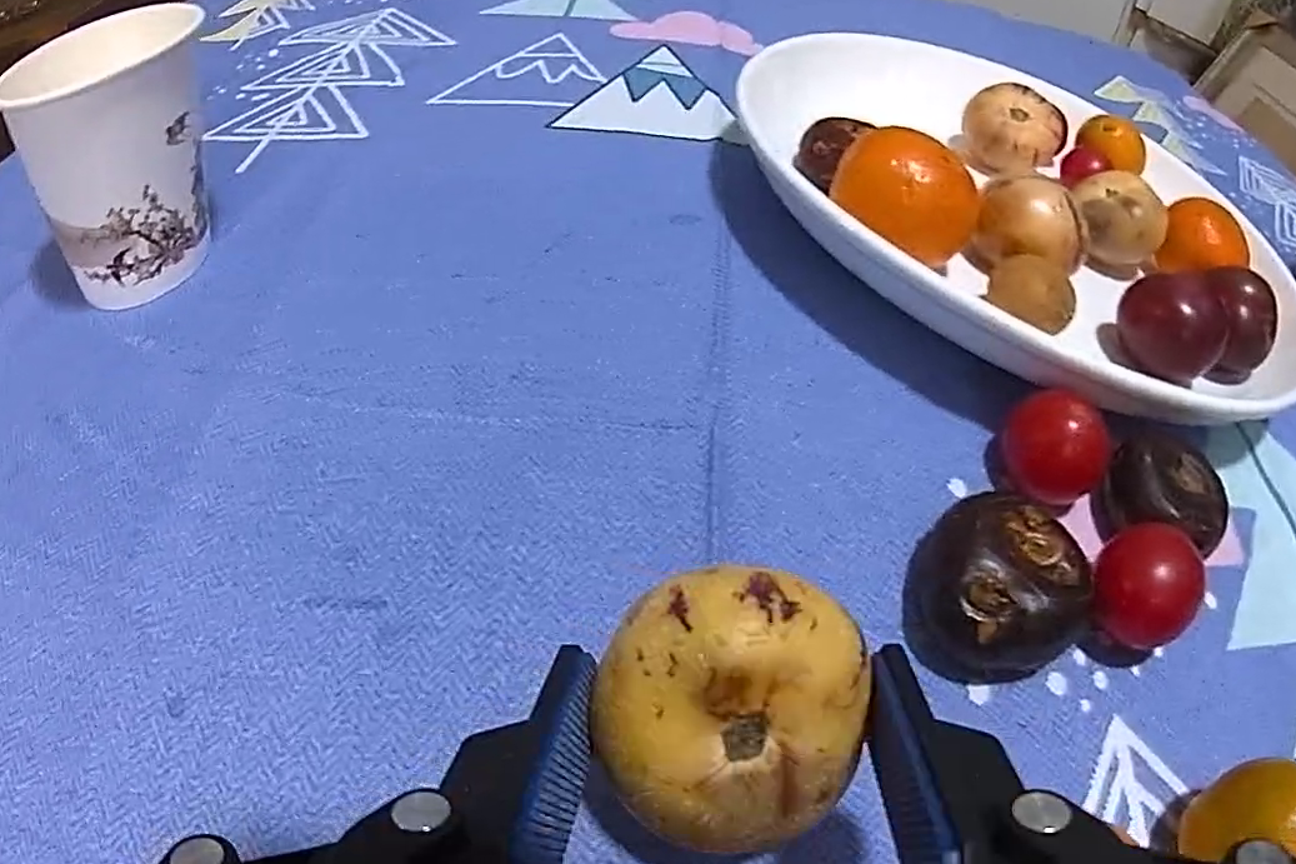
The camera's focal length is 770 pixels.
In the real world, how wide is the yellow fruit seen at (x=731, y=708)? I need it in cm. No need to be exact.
Approximately 4 centimetres.

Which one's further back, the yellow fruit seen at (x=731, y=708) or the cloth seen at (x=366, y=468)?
My answer is the cloth.

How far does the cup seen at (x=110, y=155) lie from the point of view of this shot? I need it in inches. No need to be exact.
Close to 6 inches.

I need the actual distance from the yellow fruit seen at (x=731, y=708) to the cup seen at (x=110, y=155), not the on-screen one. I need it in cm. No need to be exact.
Looks like 22 centimetres.

